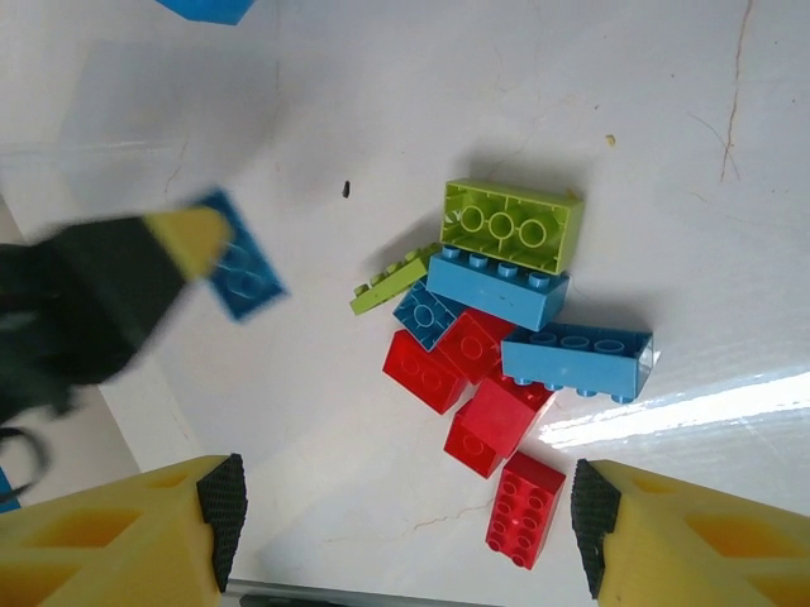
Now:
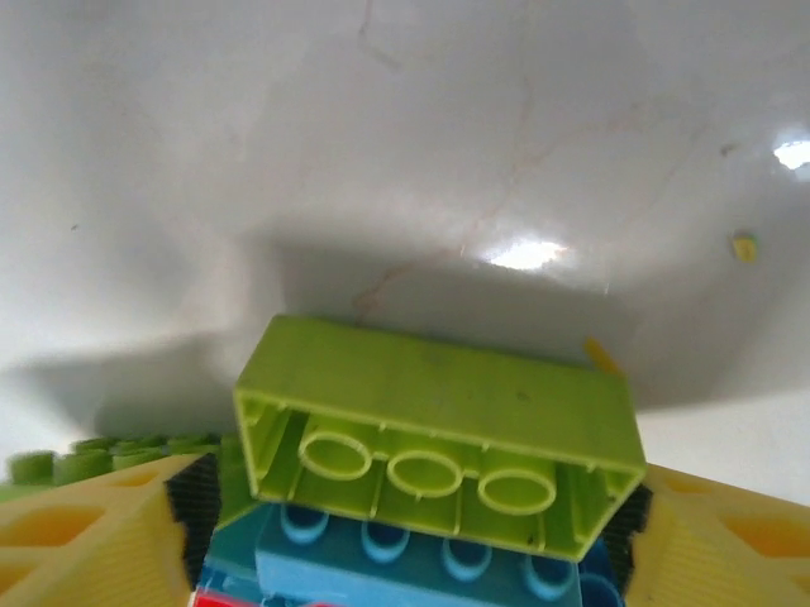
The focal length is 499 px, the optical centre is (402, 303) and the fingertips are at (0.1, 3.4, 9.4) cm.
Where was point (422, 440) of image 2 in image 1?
[497, 204]
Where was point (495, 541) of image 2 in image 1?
[523, 264]
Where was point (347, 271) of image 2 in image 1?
[485, 163]
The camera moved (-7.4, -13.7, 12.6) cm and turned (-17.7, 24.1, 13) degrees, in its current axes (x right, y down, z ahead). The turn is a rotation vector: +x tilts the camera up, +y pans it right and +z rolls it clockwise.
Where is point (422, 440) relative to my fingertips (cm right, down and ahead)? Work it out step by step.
Same point in image 1: (497, 204)
Lens distortion: small
Corrected for the turn = (497, 204) rotated by (17.7, -24.1, -13) degrees = (234, 26)
Shift in y = 26 − 440 = -414 px
Pixels from centre = 26 − 303 = -277 px
Depth = (focal length × move down − pixels from centre × move ahead) / shift = (499 × (-13.7) − (-277) × 12.6) / (-414) = (-6836.3 − (-3490.2)) / (-414) = -3346.1 / (-414) = 8.1 cm
Right of the camera = (x − centre x) × depth / focal length = (422 − 402) × 8.1 / 499 = 0.3 cm
Down from the camera = (y − centre y) × depth / focal length = (440 − 303) × 8.1 / 499 = 2.2 cm
Offset = (right, down, depth) − fingertips = (0.3, 2.2, 8.1) − (0.1, 3.4, 9.4) = (0.2, -1.2, -1.3) cm
Would closing now pinch that exact spot? maybe
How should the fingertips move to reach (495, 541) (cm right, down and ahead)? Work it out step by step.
Same point in image 1: (523, 264)
Lens distortion: small
Corrected for the turn = (523, 264) rotated by (17.7, -24.1, -13) degrees = (279, 96)
Shift in y = 96 − 541 = -445 px
Pixels from centre = 96 − 303 = -207 px
Depth = (focal length × move down − pixels from centre × move ahead) / shift = (499 × (-13.7) − (-207) × 12.6) / (-445) = (-6836.3 − (-2608.2)) / (-445) = -4228.1 / (-445) = 9.5 cm
Right of the camera = (x − centre x) × depth / focal length = (495 − 402) × 9.5 / 499 = 1.8 cm
Down from the camera = (y − centre y) × depth / focal length = (541 − 303) × 9.5 / 499 = 4.5 cm
Offset = (right, down, depth) − fingertips = (1.8, 4.5, 9.5) − (0.1, 3.4, 9.4) = (1.7, 1.1, 0.1) cm
Would closing now pinch that exact spot? maybe
